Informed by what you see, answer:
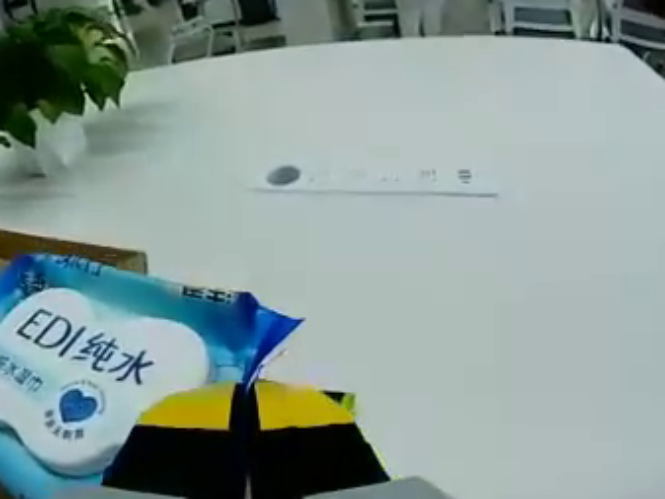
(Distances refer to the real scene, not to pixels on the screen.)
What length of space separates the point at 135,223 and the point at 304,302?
9.91 inches

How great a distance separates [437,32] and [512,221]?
2.551 m

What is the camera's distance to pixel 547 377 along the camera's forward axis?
0.259m

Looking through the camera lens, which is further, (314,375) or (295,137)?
(295,137)

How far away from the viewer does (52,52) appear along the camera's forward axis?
0.461m

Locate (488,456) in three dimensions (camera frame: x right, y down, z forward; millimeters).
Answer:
(104, 131, 227)

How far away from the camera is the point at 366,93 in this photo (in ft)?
2.122

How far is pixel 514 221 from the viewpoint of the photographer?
380mm

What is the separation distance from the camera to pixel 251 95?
0.717m

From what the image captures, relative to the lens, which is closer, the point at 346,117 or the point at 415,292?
the point at 415,292

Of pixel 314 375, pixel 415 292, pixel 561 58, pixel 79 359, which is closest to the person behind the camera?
pixel 79 359

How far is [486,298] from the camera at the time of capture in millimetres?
320

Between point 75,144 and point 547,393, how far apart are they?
77.7cm

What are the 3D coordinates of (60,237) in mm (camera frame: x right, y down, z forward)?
(-348, -8, 455)

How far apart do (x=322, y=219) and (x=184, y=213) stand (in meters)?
0.166

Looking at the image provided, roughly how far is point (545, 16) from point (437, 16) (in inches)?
29.40

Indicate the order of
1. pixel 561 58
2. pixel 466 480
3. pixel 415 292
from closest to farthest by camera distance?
pixel 466 480 → pixel 415 292 → pixel 561 58

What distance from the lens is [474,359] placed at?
0.282m

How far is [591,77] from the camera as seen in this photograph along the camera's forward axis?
609 mm

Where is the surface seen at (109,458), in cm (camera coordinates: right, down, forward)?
(-6.6, 7.0, 10.7)

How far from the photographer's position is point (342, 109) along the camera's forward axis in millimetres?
614

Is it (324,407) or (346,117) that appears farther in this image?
(346,117)

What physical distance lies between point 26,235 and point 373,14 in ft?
9.596
